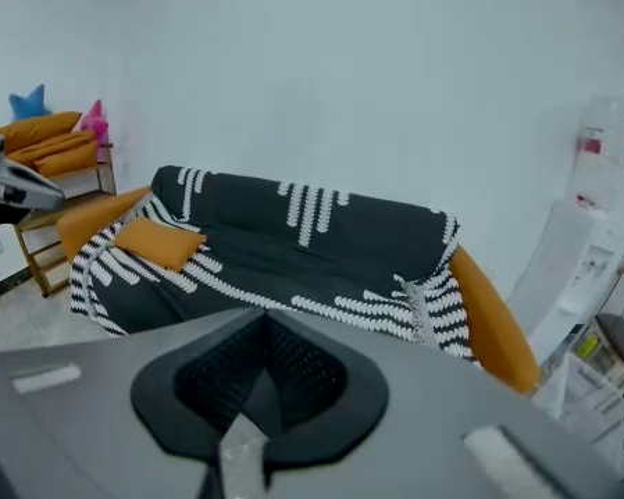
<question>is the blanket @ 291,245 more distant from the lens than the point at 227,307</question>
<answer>yes</answer>
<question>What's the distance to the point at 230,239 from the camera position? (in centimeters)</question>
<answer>It's about 90.6 cm away.</answer>
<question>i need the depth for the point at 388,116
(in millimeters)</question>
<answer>Close to 711 mm.</answer>
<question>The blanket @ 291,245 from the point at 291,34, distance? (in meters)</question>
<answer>Estimated: 0.913 m.</answer>
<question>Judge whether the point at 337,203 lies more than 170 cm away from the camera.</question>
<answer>no</answer>
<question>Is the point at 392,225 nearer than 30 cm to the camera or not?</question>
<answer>no</answer>
